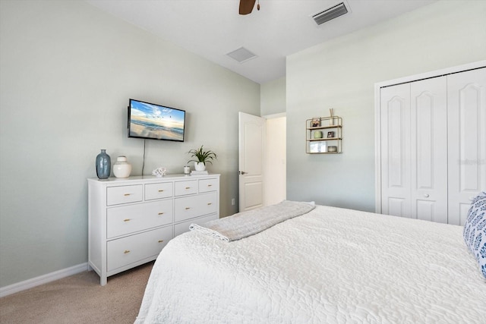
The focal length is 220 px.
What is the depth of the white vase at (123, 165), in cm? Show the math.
Opposite edges: (121, 155), (121, 178)
Real span ≈ 23.8 cm
Span in the image = 178 − 155 = 23 px
Distance from the camera = focal length × real span ÷ span in the image = 220 × 23.8 ÷ 23 = 227.7 cm
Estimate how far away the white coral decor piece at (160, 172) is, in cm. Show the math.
Opposite edges: (152, 172), (166, 172)
Real span ≈ 16.3 cm
Span in the image = 166 − 152 = 14 px
Distance from the camera = focal length × real span ÷ span in the image = 220 × 16.3 ÷ 14 = 256.1 cm
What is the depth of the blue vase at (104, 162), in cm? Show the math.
Opposite edges: (103, 149), (103, 179)
Real span ≈ 30.3 cm
Span in the image = 179 − 149 = 30 px
Distance from the camera = focal length × real span ÷ span in the image = 220 × 30.3 ÷ 30 = 222.2 cm
